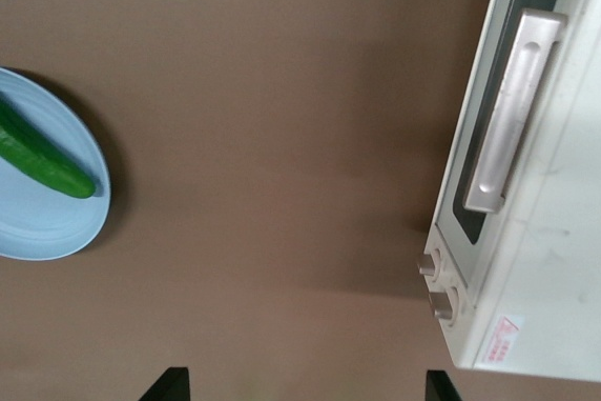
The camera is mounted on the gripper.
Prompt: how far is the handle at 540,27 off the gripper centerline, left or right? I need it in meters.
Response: right by 0.130 meters

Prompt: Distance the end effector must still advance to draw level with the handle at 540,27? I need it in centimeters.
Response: 11.1 centimeters

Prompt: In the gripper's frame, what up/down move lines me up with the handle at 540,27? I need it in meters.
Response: up by 0.164 meters

